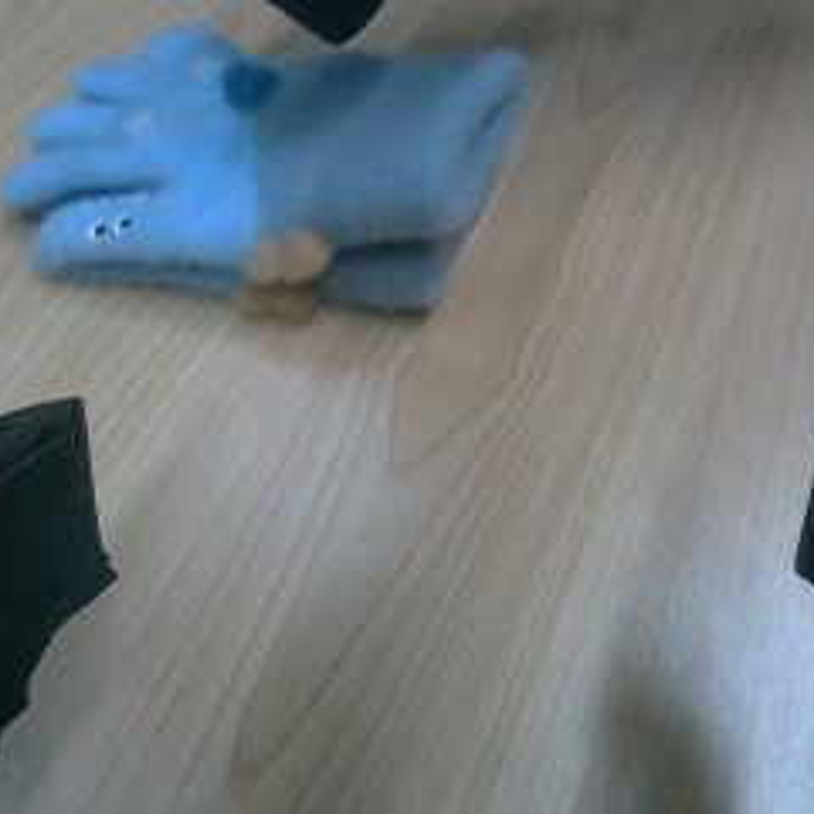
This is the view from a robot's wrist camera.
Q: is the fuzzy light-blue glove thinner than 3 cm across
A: No
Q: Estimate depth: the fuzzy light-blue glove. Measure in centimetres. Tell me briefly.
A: About 17.1 cm.
